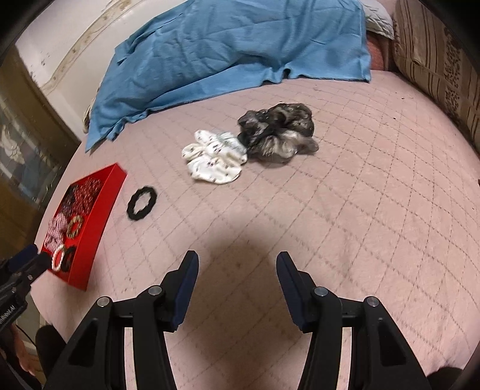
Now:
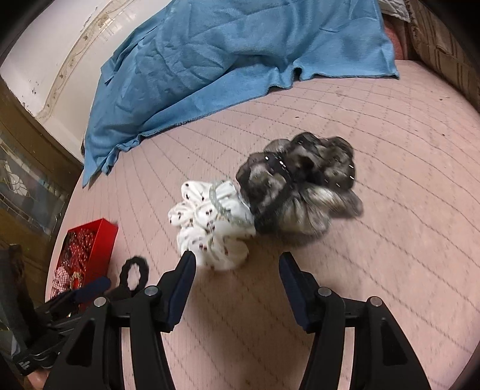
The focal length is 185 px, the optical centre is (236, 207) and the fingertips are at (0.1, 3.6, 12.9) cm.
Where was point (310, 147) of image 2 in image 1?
[283, 107]
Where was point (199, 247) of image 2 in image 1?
[206, 165]
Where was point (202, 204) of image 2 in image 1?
[210, 142]
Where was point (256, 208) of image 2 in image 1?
[249, 140]
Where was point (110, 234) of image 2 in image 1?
[120, 177]
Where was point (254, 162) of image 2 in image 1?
[249, 116]
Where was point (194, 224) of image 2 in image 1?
[203, 154]
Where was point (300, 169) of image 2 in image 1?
[277, 121]
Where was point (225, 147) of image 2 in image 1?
[226, 117]
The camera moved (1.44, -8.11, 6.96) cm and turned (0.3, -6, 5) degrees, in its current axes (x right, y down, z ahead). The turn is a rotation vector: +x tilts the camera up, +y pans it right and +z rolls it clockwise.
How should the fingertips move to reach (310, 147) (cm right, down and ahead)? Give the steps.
Match in image 1: (283, 107)
Lens distortion: too large to triangulate
Depth ≈ 12.0 cm
Right of the camera ≈ 5.2 cm
Down from the camera ≈ -4.3 cm
From the fingertips = (right, down, depth) - fingertips = (5.2, -4.3, 12.0) - (0.1, 3.6, 12.9) = (5.1, -7.9, -0.9) cm
Is that point where the fingertips would close? no
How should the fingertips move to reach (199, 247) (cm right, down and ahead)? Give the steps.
Match in image 1: (206, 165)
Lens distortion: small
With the camera's turn undone = (206, 165) rotated by (-0.3, 6, -5) degrees = (222, 168)
Disparity in y = 168 - 247 = -79 px
Pixels from centre = 168 - 207 = -39 px
Depth = (focal length * move down - pixels from centre * move ahead) / disparity = (185 * (-8.11) - (-39) * 6.96) / (-79) = (-1500.35 - (-271.44)) / (-79) = -1228.91 / (-79) = 15.6 cm
Right of the camera ≈ -3.2 cm
Down from the camera ≈ 3.5 cm
From the fingertips = (right, down, depth) - fingertips = (-3.2, 3.5, 15.6) - (0.1, 3.6, 12.9) = (-3.3, -0.1, 2.7) cm
Is that point where the fingertips would close? no
